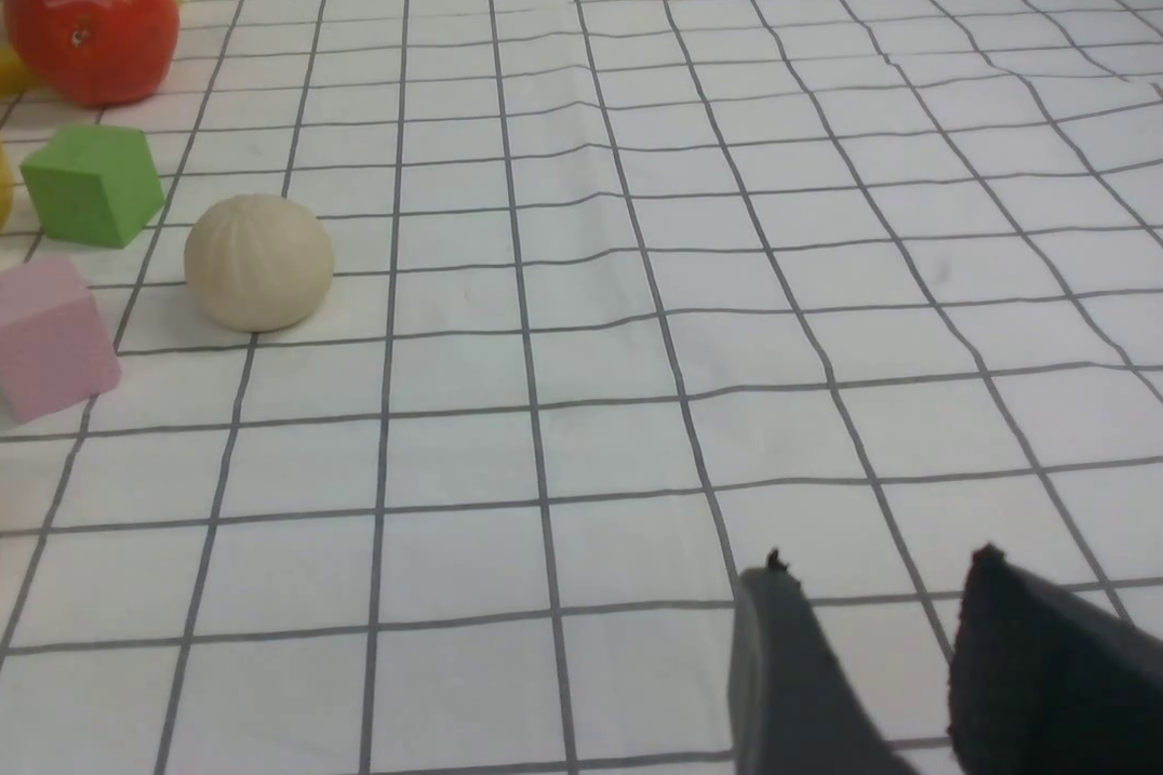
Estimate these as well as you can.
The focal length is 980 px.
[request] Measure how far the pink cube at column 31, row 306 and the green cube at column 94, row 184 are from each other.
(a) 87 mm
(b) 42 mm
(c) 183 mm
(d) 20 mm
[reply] (a)
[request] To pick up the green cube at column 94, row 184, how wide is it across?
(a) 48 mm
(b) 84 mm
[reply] (a)
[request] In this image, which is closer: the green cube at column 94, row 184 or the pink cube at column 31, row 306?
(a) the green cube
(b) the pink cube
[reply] (b)
